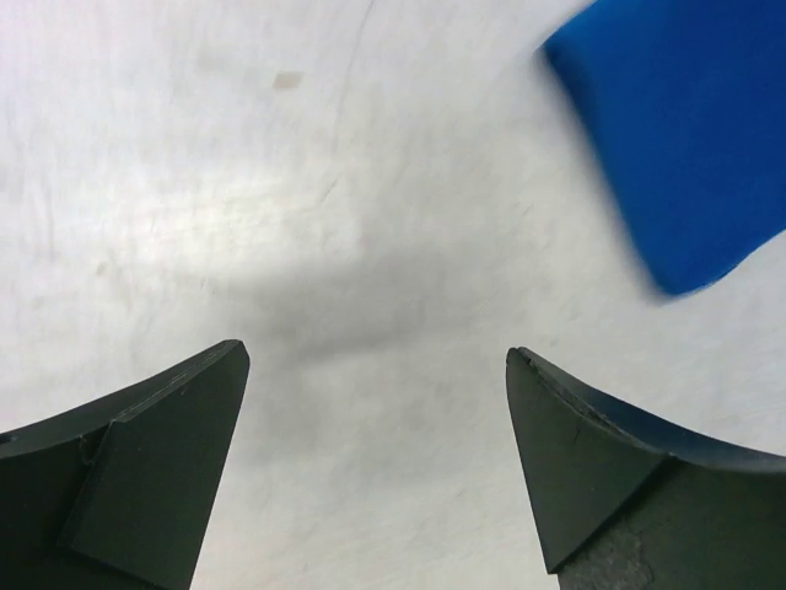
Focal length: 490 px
How far in the gripper's pointing direction does the blue towel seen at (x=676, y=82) lie beyond the fingertips, in centimeters? Roughly is fine. Return JSON. -> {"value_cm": 18}
In image terms, is the blue towel left of the end effector? Return JSON. -> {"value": false}
